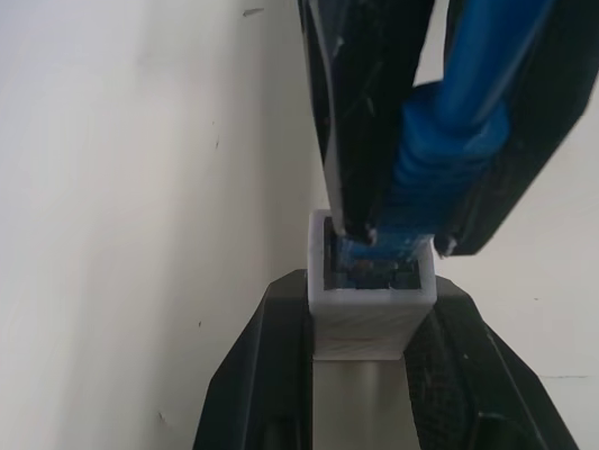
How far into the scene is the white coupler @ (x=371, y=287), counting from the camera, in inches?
about 2.8 inches
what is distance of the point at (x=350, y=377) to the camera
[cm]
about 9.2 centimetres
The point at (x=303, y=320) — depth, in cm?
about 7.1 centimetres
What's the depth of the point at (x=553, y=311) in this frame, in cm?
about 9.4 centimetres
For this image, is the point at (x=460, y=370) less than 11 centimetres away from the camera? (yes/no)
yes
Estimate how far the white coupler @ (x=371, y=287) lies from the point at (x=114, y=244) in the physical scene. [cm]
about 7.2 centimetres
